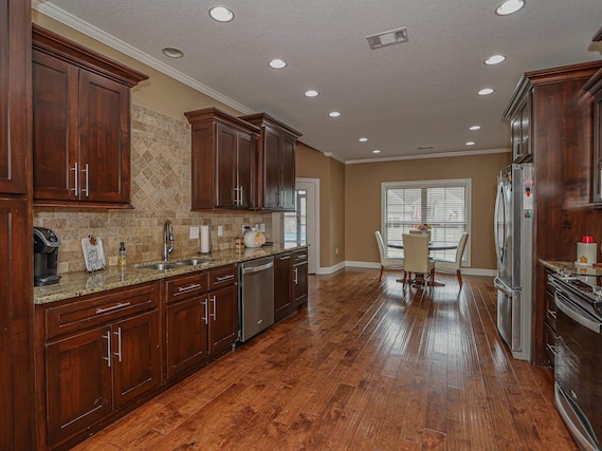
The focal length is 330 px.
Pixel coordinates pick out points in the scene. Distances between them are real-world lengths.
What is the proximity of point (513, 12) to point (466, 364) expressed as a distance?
283 cm

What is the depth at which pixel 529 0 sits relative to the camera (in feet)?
7.50

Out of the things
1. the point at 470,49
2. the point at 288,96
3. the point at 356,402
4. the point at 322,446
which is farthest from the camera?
the point at 288,96

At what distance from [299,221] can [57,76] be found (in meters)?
5.77

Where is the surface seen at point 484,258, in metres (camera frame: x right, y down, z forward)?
(4.00, 0.72, 7.37)

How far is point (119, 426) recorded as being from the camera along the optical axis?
208 cm

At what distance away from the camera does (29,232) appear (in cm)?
161

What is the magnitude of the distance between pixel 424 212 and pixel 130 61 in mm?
6702

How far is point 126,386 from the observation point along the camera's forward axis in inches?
84.6

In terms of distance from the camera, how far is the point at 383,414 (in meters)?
2.24

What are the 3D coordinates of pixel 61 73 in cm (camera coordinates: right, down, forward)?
(-148, -94, 205)

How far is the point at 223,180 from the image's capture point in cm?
359

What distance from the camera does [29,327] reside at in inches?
63.7

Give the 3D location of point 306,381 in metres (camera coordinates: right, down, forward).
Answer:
(0.04, 1.25, 2.68)

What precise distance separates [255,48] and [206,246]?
2.04 m

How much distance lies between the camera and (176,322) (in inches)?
100

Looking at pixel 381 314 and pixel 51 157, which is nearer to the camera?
pixel 51 157

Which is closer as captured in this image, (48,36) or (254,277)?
(48,36)

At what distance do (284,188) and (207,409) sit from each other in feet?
10.0

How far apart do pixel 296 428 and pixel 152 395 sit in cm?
108

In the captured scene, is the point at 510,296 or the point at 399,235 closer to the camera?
the point at 510,296

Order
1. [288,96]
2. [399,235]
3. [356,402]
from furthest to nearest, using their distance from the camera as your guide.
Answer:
[399,235]
[288,96]
[356,402]

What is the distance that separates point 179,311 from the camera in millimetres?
2569
